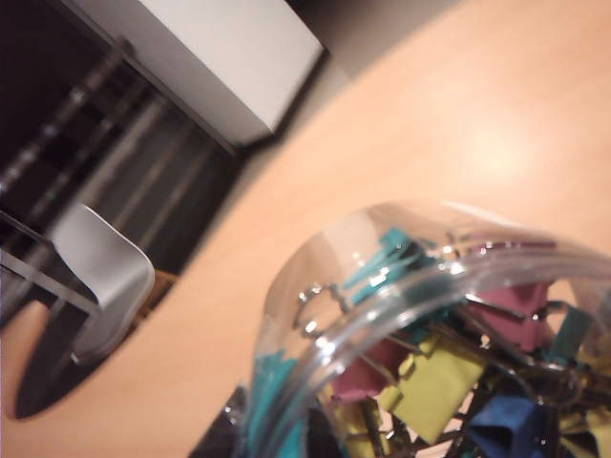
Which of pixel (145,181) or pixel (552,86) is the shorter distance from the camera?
pixel (552,86)
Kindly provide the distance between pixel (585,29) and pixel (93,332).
2.05 metres
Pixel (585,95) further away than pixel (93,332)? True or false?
false
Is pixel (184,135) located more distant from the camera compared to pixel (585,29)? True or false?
true
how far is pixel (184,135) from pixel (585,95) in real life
3.20 metres
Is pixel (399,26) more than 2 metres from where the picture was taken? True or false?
true
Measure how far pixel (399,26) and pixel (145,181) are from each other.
1.99 metres
